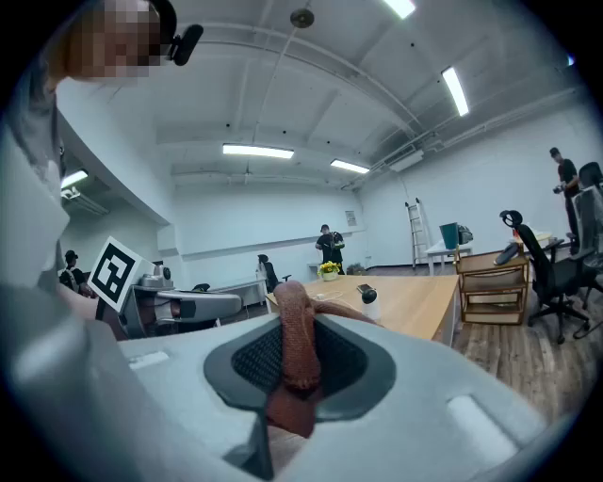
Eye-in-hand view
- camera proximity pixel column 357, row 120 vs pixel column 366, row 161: pixel column 357, row 120
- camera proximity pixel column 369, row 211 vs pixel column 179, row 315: pixel column 179, row 315
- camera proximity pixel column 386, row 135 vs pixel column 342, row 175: pixel column 386, row 135
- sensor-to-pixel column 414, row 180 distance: 3.21 metres
